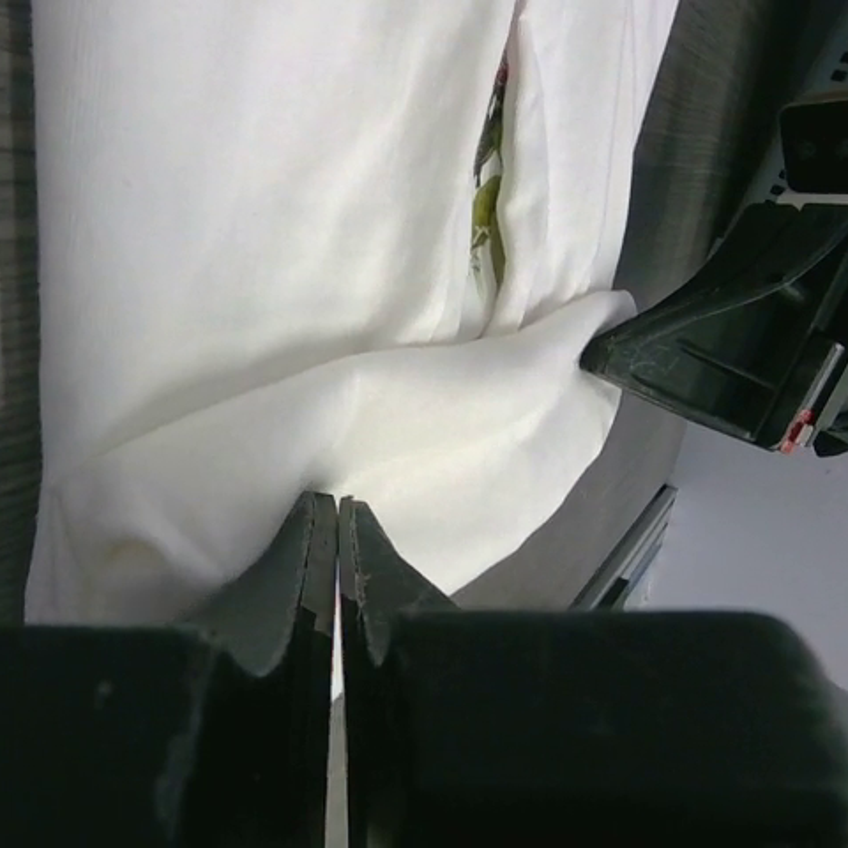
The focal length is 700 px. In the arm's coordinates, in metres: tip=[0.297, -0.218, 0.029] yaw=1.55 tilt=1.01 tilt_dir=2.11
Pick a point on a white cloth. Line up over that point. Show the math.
White cloth: pixel (264, 334)
Spot straight below the gripper: (291, 496)
Offset right in the picture ≈ -0.010 m
Offset up in the picture ≈ 0.040 m
Picture right, in the arm's axes = (cos(yaw), sin(yaw)) = (cos(1.55), sin(1.55)) = (0.021, 1.000)
Picture up, in the arm's axes = (-sin(yaw), cos(yaw)) = (-1.000, 0.021)
Move = offset right * picture right + offset up * picture up = -0.010 * (0.021, 1.000) + 0.040 * (-1.000, 0.021) = (-0.040, -0.009) m
Goal = tip + move = (0.297, -0.218) + (-0.040, -0.009) = (0.257, -0.227) m
Distance to move = sqrt((-0.040)^2 + (-0.009)^2) = 0.041 m
Lined up already (within 0.02 m)? 0.041 >= 0.02, so no
